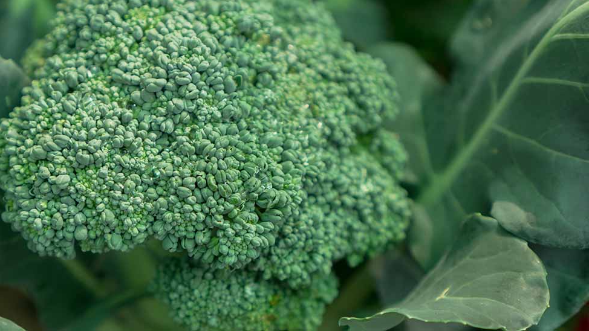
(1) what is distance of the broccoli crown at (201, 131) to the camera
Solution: It's roughly 272 millimeters from the lens.
